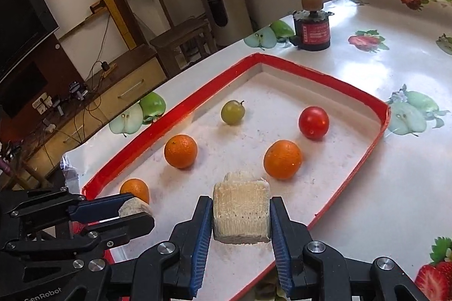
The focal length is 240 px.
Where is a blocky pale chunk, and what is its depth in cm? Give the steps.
Pixel: (240, 211)
Opposite edges: (241, 171), (241, 244)
Span in pixels = 244 - 171 = 73 px
True span ~ 3.6 cm
Distance from the camera = focal length * true span / span in pixels = 240 * 3.6 / 73 = 11.8 cm
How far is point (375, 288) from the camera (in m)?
0.056
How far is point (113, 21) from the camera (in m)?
1.594
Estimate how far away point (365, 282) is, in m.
0.060
